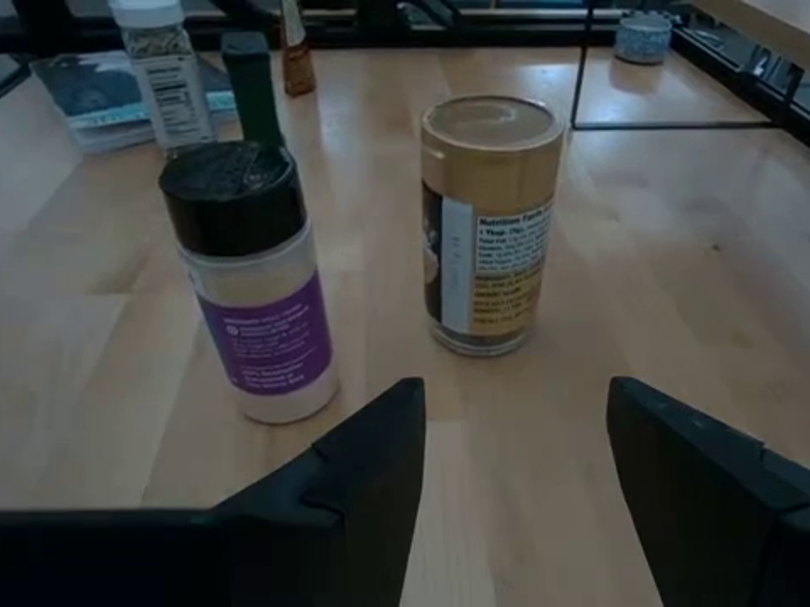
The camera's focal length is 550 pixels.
(1) If a vertical crop line were drawn between the black-lidded garlic powder jar near (250, 279) and the tan-lidded jar near (493, 221), which side, right or left, should you keep to retain the tan-lidded jar near (493, 221)?
Solution: Right
(2) If a sheet slid horizontally across the camera's lens and covered the tan-lidded jar near (493, 221) before the black-lidded garlic powder jar near (250, 279), which side did it come in from, left or right?
Solution: Right
